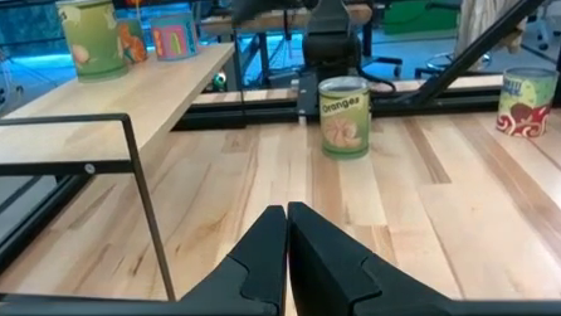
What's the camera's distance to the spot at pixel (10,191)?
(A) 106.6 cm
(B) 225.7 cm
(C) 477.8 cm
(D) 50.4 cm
B
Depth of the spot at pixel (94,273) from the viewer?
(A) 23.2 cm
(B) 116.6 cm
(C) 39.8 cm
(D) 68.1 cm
C
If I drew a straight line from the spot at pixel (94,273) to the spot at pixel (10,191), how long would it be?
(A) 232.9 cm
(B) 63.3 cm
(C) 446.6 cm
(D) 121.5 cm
A
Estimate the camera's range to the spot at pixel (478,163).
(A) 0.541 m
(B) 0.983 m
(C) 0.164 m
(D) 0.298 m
A
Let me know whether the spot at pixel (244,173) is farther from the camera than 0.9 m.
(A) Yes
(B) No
B
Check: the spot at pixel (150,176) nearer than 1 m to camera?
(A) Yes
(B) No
A
